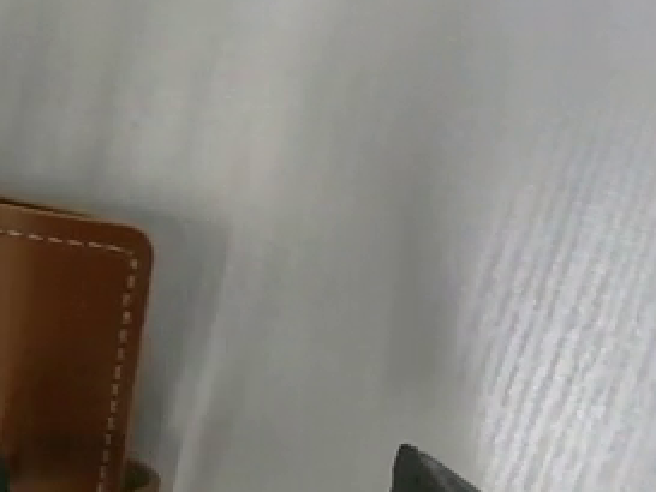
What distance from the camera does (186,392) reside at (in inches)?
6.39

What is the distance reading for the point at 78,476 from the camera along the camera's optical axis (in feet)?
0.491

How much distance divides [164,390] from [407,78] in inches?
2.61

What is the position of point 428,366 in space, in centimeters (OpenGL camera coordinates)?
(1.7, -2.1, -16.2)

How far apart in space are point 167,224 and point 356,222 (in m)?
0.032

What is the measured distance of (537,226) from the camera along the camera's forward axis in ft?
0.522

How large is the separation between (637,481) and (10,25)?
0.429 feet

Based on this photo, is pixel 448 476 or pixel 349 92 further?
pixel 349 92

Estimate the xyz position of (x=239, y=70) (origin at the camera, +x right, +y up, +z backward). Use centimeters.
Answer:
(-1.5, 2.8, -15.7)

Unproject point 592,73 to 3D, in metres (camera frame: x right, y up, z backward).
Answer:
(0.041, 0.027, -0.157)

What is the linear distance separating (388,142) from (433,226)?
0.051ft

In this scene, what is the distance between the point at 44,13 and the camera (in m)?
0.156

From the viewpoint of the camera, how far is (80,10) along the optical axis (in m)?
0.156

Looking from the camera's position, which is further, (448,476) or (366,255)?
(366,255)

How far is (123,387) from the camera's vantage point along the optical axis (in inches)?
5.89

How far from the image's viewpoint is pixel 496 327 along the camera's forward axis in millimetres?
161

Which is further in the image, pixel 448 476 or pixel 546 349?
pixel 546 349

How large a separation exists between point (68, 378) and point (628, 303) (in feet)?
0.303

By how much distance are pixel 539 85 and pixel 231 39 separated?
5.0 centimetres

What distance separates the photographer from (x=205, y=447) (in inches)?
6.43

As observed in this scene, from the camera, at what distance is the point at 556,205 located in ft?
0.521
